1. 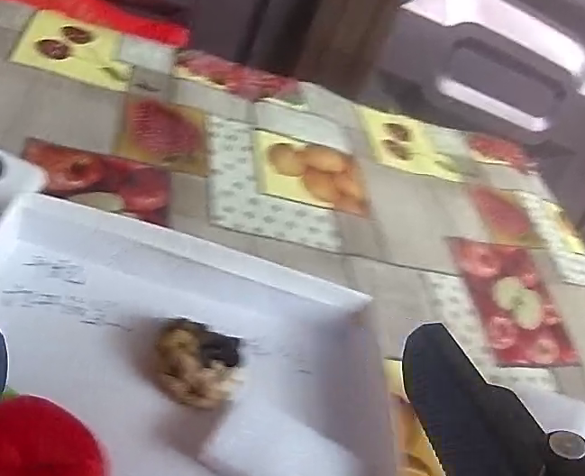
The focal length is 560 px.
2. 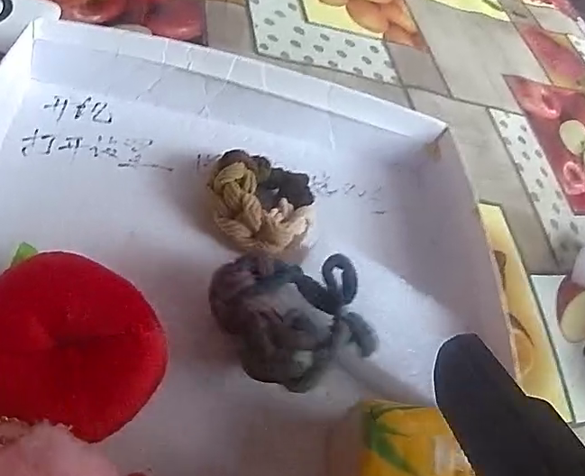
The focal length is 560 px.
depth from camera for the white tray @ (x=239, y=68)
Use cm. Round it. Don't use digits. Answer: Twenty-nine centimetres
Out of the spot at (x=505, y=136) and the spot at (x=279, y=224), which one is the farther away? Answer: The spot at (x=505, y=136)
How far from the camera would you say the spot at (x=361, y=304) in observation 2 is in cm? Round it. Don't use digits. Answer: Twenty-five centimetres
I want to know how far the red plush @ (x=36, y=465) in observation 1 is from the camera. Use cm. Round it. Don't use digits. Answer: Twenty centimetres
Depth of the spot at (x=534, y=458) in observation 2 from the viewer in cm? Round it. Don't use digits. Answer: Eight centimetres
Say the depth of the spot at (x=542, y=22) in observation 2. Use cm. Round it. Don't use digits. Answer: Fifty-nine centimetres
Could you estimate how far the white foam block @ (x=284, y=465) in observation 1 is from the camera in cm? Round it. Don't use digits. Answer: Twenty-nine centimetres
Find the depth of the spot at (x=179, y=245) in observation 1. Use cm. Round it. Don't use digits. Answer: Thirty-five centimetres
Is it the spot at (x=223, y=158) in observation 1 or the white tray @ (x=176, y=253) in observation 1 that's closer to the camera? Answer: The white tray @ (x=176, y=253) in observation 1
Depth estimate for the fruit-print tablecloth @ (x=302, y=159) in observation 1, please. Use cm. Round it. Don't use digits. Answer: Fifty-six centimetres
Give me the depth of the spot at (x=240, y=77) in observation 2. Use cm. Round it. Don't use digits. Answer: Twenty-nine centimetres
